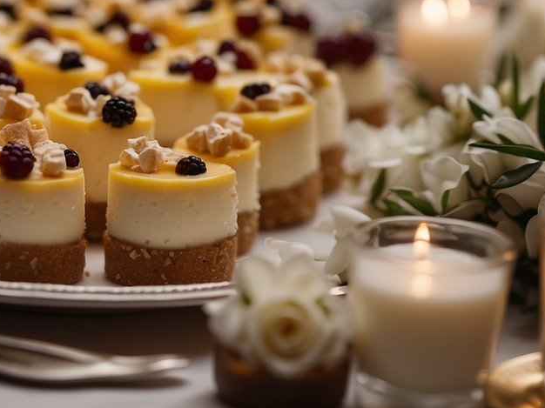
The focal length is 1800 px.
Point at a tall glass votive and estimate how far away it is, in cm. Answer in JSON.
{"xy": [427, 326], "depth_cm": 67.7}
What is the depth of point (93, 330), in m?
0.79
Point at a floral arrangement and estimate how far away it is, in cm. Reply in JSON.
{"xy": [282, 314], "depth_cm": 69.3}
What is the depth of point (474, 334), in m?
0.68
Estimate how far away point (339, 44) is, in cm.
112.4
